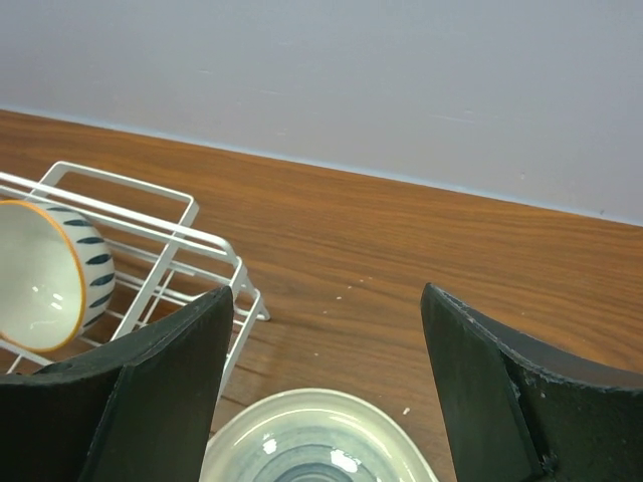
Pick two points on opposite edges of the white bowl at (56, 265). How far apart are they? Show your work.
Actual size: about 10.2 cm
Edges: (57, 206), (57, 347)
Apparent size = 347 - 206 = 141 px
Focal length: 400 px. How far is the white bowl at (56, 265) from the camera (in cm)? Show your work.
Depth = focal length * actual size / apparent size = 400 * 10.2 / 141 = 28.9 cm
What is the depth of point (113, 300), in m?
0.381
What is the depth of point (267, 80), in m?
0.371
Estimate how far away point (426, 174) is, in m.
0.408
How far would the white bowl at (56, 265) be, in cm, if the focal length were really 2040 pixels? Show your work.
Depth = focal length * actual size / apparent size = 2040 * 10.2 / 141 = 147.6 cm
